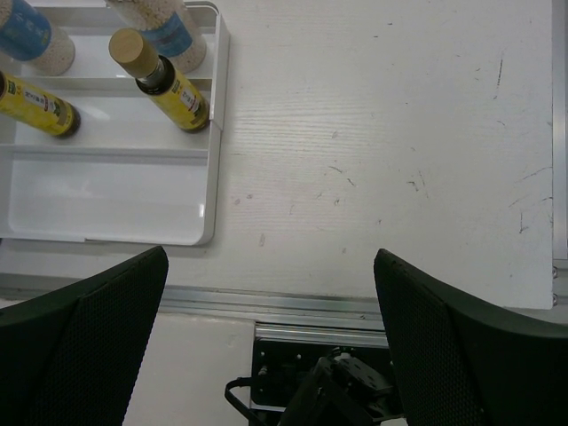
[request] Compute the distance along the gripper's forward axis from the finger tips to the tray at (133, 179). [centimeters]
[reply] 21.0 cm
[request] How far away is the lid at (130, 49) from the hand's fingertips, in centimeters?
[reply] 20.8 cm
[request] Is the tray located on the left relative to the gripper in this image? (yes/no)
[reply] yes
